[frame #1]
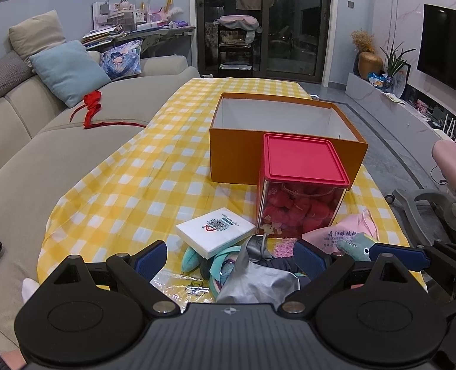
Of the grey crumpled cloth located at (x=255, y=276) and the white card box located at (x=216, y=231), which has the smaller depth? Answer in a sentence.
The closer one is the grey crumpled cloth.
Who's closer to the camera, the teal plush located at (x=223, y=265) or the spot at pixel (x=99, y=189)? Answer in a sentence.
The teal plush located at (x=223, y=265) is nearer.
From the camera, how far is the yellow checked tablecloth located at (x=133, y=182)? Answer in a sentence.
It's roughly 41.9 cm from the lens.
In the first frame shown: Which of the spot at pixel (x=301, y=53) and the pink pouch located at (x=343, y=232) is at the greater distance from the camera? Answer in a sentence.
The spot at pixel (x=301, y=53) is more distant.
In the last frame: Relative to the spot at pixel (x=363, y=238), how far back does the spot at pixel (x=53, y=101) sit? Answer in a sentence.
My estimate is 54.9 cm.
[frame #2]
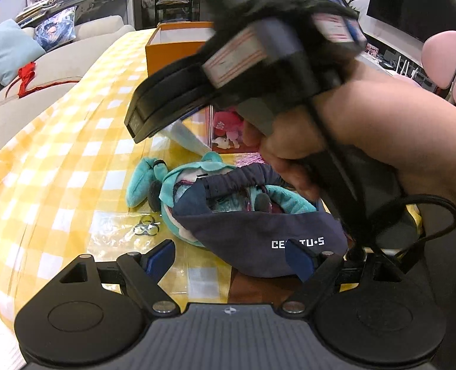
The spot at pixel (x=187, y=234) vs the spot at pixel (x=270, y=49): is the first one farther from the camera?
yep
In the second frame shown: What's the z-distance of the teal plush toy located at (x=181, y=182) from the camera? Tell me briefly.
Looks like 20.2 cm.
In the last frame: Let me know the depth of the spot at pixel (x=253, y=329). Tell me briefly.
Depth: 4.8 cm.
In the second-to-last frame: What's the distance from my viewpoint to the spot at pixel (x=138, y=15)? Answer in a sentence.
The camera is 152.4 cm from the spot at pixel (x=138, y=15).
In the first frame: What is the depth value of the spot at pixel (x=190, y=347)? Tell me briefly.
3.8 cm.
